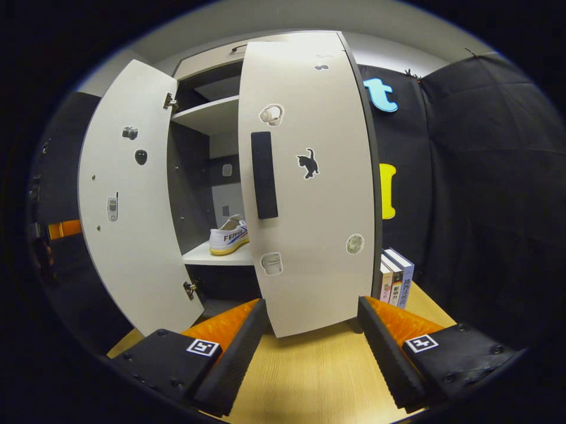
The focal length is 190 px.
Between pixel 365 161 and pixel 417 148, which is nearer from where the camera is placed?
pixel 365 161

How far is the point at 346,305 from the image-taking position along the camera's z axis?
39.1 cm

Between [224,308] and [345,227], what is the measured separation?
0.44 m

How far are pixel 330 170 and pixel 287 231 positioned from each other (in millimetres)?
154

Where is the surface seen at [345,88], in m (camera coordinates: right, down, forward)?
(0.127, -0.317, 0.318)

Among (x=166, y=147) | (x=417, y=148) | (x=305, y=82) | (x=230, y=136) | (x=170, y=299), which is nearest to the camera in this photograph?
(x=305, y=82)

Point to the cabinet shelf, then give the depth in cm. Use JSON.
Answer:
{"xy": [201, 255], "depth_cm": 45.6}

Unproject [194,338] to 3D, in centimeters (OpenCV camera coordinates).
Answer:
(-5.2, 7.6, 7.1)

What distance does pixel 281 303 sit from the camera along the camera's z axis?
34.9 centimetres

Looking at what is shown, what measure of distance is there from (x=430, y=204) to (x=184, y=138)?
123.3 centimetres

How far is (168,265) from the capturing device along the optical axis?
38.3 cm

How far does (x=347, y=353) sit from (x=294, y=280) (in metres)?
0.32

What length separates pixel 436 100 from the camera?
61.8cm

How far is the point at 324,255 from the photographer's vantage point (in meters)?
0.36

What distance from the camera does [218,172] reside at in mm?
660

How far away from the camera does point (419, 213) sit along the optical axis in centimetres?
85.8

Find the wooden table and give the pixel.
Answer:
(307, 377)

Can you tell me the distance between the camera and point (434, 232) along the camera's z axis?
32.99 inches
